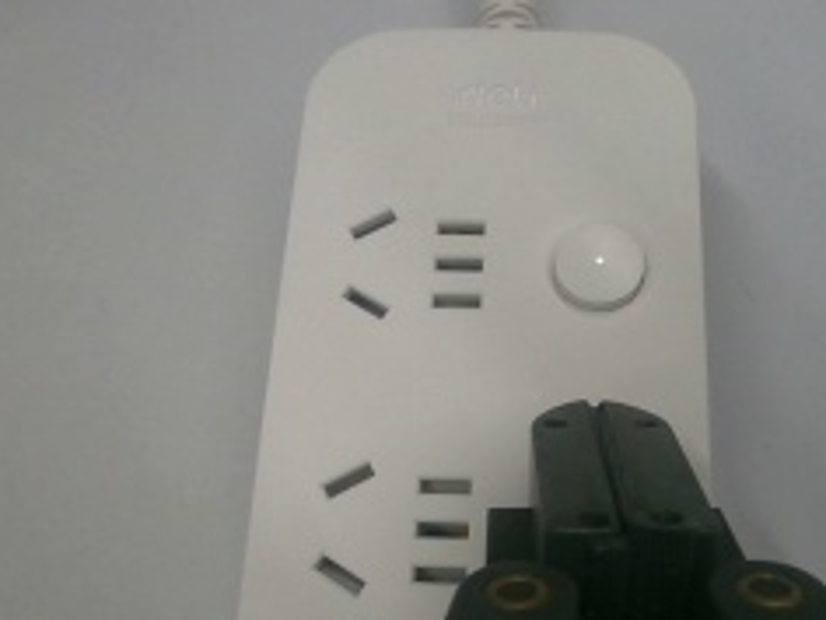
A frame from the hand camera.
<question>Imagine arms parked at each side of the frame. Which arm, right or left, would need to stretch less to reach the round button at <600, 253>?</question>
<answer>right</answer>
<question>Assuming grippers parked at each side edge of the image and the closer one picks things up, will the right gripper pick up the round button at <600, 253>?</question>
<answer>yes</answer>
